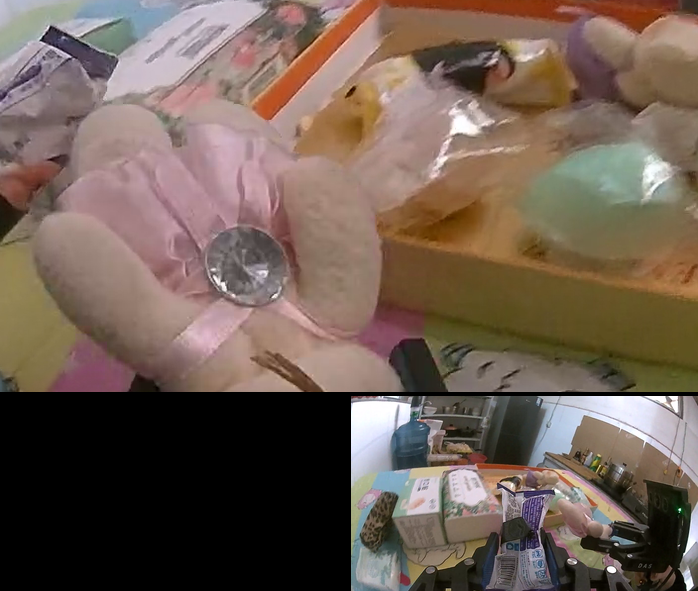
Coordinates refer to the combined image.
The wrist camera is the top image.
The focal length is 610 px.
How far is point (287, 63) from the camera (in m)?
0.29
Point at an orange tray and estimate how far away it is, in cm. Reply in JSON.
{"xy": [675, 345], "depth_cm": 15.6}
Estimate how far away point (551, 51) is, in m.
0.28
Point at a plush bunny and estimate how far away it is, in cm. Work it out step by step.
Pixel: (219, 284)
Endpoints: (132, 368), (380, 256)
Apparent span = √((380 − 132)² + (368 − 256)²) = 272 px
Actual span ≈ 4.9 cm
Depth = focal length × actual span ÷ apparent span = 610 × 4.9 ÷ 272 = 11.0 cm
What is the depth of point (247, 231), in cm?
10.9
